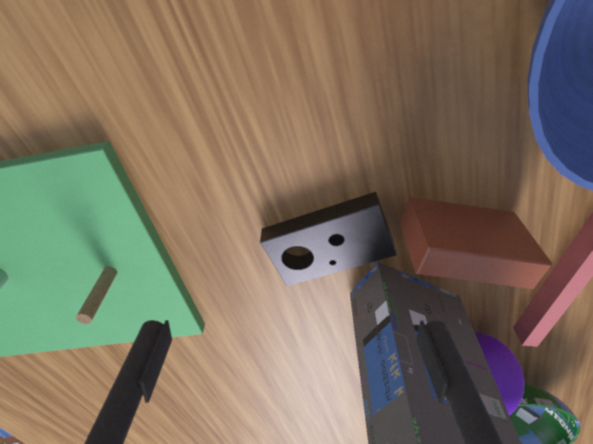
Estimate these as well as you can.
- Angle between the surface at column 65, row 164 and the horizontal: 0 degrees
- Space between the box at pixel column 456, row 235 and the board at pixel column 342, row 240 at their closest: 0.007 metres
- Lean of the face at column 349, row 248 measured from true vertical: 90 degrees
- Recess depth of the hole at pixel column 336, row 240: 0.007 metres
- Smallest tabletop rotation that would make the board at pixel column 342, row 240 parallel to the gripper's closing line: 23 degrees
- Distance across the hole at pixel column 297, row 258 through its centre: 0.019 metres
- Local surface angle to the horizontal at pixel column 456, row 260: 0 degrees
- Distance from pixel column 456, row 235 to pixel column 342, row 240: 0.059 metres
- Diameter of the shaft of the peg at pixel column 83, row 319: 0.008 metres
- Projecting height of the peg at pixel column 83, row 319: 0.036 metres
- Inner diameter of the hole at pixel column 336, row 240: 0.009 metres
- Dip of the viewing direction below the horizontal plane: 53 degrees
